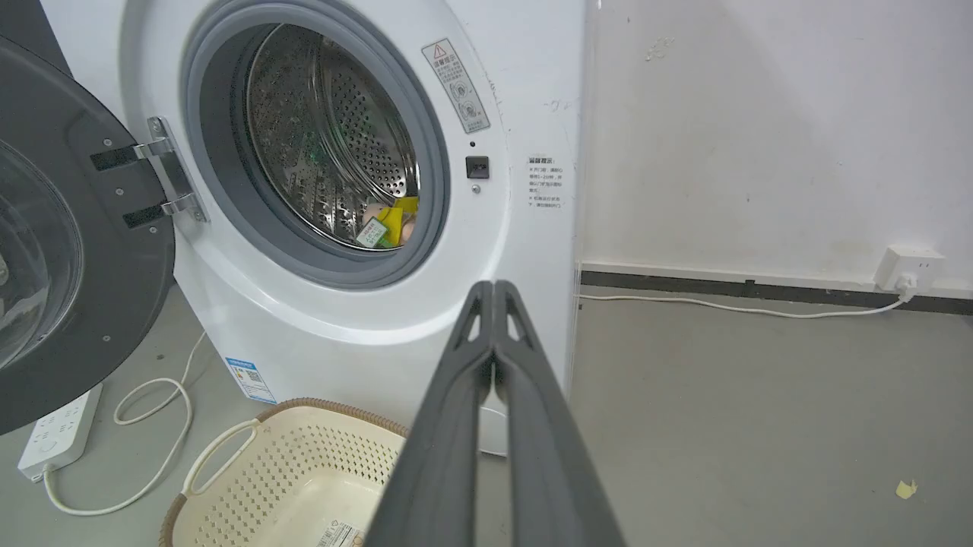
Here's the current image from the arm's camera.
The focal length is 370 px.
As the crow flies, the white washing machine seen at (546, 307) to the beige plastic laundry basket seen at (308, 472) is forty-nine centimetres.
